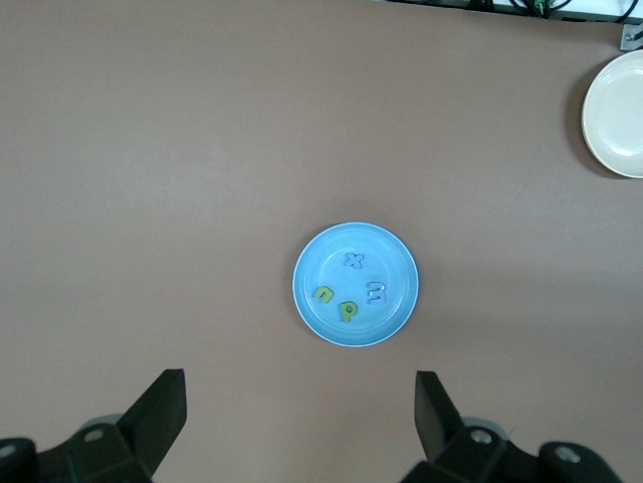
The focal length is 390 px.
Prompt: The blue plate: how wide? [centimeters] Tell me briefly.
Response: Something like 20.1 cm.

Prompt: Where along the depth axis is the blue plate, counting from the camera? [centimeters] Tell me briefly.
Response: I'd say 64.2 cm.

